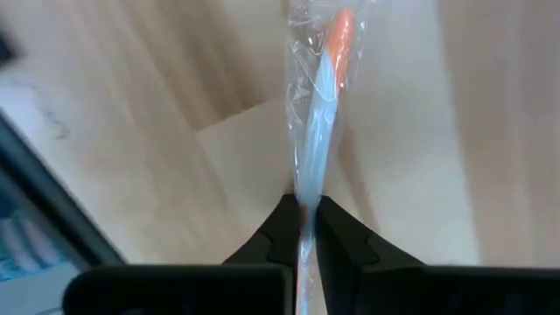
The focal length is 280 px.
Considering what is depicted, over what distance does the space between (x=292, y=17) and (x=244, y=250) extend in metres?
0.065

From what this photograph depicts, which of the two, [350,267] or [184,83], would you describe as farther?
[184,83]

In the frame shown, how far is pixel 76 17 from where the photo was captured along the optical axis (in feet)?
0.263

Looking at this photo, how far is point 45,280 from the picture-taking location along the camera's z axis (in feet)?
0.387

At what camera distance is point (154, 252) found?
0.114 metres

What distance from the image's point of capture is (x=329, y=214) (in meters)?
0.087

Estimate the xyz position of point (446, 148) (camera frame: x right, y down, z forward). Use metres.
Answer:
(0.059, -0.004, 0.101)

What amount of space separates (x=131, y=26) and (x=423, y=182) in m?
0.110

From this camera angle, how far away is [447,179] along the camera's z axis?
0.349ft

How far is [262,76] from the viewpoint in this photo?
89 millimetres

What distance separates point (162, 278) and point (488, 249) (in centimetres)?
13.7

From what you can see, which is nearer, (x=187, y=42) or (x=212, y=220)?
(x=187, y=42)

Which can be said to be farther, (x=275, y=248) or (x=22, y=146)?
(x=22, y=146)

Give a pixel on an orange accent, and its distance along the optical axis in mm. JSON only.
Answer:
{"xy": [340, 39], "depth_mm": 86}

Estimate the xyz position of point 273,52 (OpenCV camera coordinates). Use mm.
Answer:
(-2, -32, 86)

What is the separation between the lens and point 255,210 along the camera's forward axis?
0.356ft

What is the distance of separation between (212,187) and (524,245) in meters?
0.133

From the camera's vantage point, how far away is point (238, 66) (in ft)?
0.287
